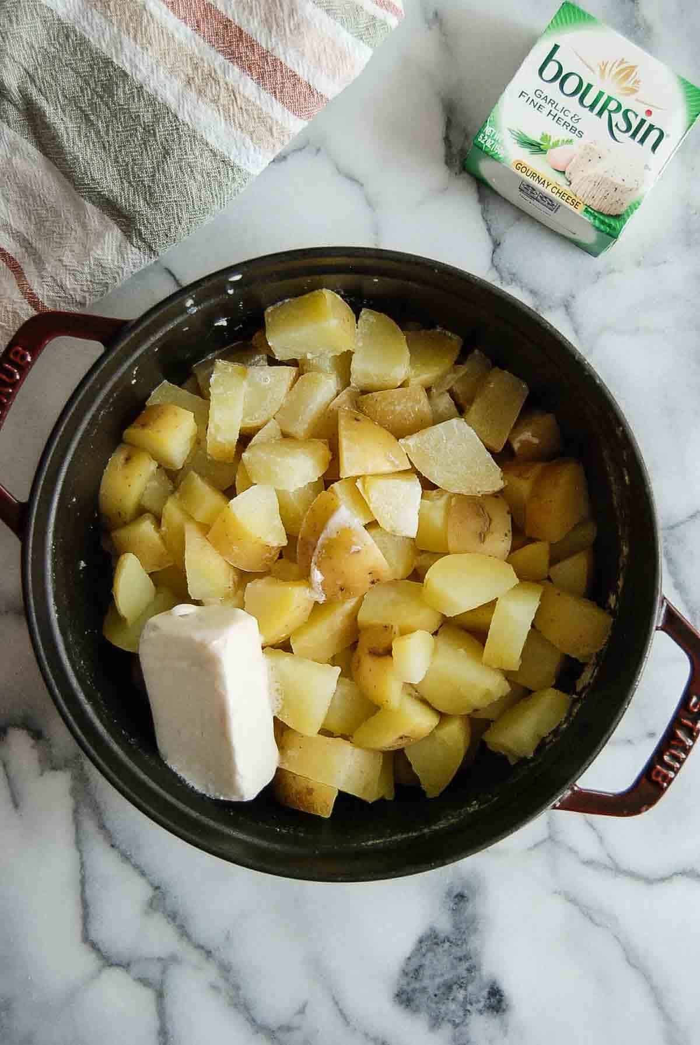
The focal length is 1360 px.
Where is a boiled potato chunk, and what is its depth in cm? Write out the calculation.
Location: (453, 458)
Edge pixels: (407, 436), (502, 485)
Span in pixels = √((502 - 407)² + (485 - 436)²) = 107 px
Physical span ≈ 4.5 cm
Distance from the camera = focal length · physical span / span in pixels = 1360 · 4.5 / 107 = 57.2 cm
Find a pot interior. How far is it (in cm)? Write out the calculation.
Location: (88, 569)
Edge pixels: (41, 662), (643, 464)
Span in pixels = √((643 - 41)² + (662 - 464)²) = 634 px
Physical span ≈ 26.4 cm
Distance from the camera = focal length · physical span / span in pixels = 1360 · 26.4 / 634 = 56.6 cm
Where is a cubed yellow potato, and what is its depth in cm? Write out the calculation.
Location: (332, 763)
Edge pixels: (279, 744), (378, 778)
Span in pixels = √((378 - 279)² + (778 - 744)²) = 105 px
Physical span ≈ 4.4 cm
Distance from the camera = focal length · physical span / span in pixels = 1360 · 4.4 / 105 = 57.0 cm
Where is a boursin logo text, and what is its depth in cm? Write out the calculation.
Location: (605, 101)
Edge pixels: (546, 57), (662, 139)
Span in pixels = √((662 - 546)² + (139 - 57)²) = 142 px
Physical span ≈ 6.1 cm
Distance from the camera = focal length · physical span / span in pixels = 1360 · 6.1 / 142 = 58.4 cm
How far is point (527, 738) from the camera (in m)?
0.573
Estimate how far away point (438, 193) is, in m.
0.620
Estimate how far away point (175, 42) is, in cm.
56.6
